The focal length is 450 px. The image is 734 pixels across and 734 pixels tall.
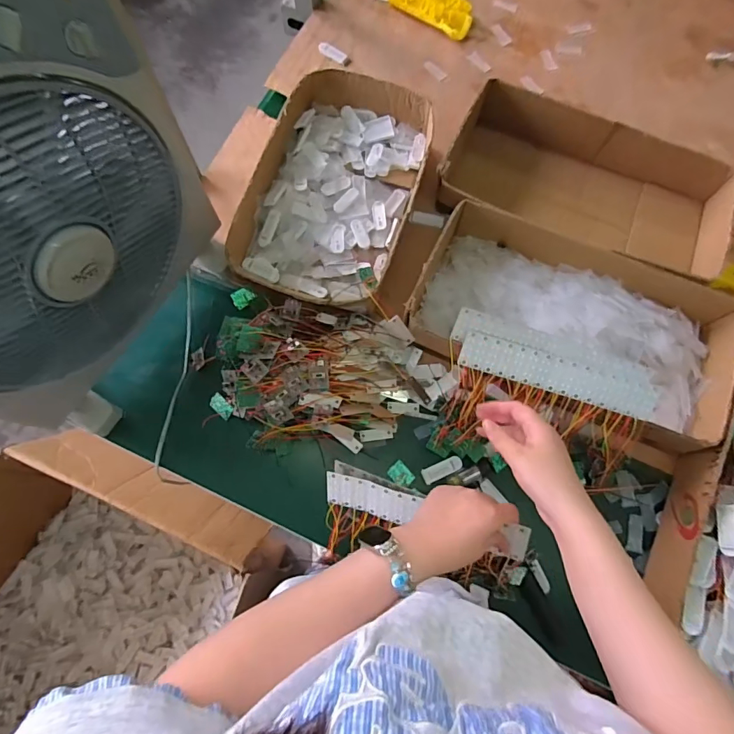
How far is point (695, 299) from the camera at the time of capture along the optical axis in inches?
25.08

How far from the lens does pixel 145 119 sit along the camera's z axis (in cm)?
46.6

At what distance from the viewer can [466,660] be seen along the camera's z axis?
0.297 metres

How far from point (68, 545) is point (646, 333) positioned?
128.3 centimetres

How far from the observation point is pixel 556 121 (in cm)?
73.1

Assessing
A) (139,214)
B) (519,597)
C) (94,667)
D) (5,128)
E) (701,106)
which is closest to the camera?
(5,128)

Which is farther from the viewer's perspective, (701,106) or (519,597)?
(701,106)

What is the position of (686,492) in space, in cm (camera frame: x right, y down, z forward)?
(41.6, 16.4, 59.1)

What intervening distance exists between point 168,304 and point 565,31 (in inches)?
34.57

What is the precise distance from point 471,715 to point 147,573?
1118 millimetres

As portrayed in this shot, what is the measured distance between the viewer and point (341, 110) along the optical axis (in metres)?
0.749

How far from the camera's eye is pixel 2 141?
356 millimetres

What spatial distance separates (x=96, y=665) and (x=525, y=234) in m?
1.266

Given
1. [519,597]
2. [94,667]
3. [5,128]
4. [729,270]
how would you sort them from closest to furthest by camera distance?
[5,128] < [519,597] < [729,270] < [94,667]

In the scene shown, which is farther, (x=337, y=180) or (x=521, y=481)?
(x=337, y=180)

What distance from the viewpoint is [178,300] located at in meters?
0.685

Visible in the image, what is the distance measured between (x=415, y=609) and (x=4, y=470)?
3.118ft

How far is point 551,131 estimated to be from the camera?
74.0 centimetres

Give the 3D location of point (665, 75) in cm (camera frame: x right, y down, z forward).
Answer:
(55.5, -54.2, 84.2)

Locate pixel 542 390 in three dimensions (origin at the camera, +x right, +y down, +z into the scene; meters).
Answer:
(0.226, 0.030, 0.582)

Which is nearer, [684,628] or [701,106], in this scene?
[684,628]

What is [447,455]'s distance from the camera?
634 mm

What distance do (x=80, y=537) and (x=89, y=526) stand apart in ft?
0.103
